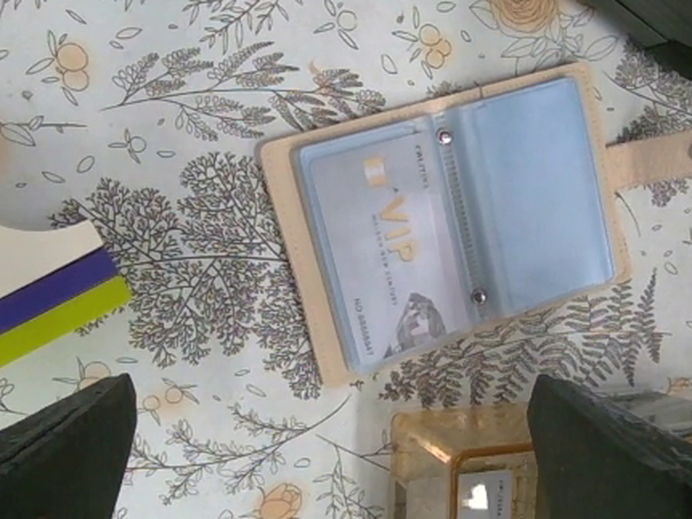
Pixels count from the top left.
Q: Would the surface at (x=16, y=351) be farther from the viewpoint than the surface at (x=450, y=164)? Yes or no?
A: no
Q: How far is the surface at (x=5, y=330) from the surface at (x=105, y=68)?
A: ~100 mm
Q: How far into the scene is the surface at (x=612, y=58), counting from the camera?
A: ~330 mm
